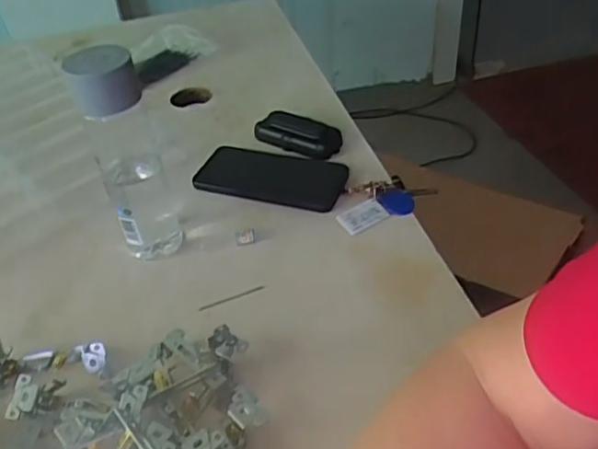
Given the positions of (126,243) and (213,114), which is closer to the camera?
(126,243)

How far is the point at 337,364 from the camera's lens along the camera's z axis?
467 mm

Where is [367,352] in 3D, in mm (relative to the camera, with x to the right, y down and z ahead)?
(57, 106, 476)

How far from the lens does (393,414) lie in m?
0.345

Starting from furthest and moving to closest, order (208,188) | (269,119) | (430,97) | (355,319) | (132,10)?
(430,97)
(132,10)
(269,119)
(208,188)
(355,319)

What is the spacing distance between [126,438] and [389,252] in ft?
0.940

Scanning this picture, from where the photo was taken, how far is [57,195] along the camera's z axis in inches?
24.62

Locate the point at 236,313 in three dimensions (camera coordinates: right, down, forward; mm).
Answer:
(-54, 77, 499)

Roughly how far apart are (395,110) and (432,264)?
1.983 metres

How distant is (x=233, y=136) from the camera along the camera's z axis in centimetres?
70.7

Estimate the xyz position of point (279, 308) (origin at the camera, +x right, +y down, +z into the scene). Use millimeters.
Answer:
(-18, 75, 509)

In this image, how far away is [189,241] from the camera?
23.08 inches

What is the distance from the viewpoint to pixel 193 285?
0.527 meters

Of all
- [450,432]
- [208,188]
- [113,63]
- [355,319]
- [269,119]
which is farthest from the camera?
[269,119]

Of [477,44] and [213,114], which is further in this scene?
[477,44]

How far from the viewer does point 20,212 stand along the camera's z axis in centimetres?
62.8

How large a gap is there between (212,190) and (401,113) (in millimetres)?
1887

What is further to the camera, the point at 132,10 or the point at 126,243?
the point at 132,10

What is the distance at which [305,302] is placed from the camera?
0.515 meters

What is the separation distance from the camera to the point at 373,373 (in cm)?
46.2

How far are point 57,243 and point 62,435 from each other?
0.236 metres

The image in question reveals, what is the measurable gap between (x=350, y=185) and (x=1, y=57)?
679mm

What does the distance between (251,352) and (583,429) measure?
0.237 metres
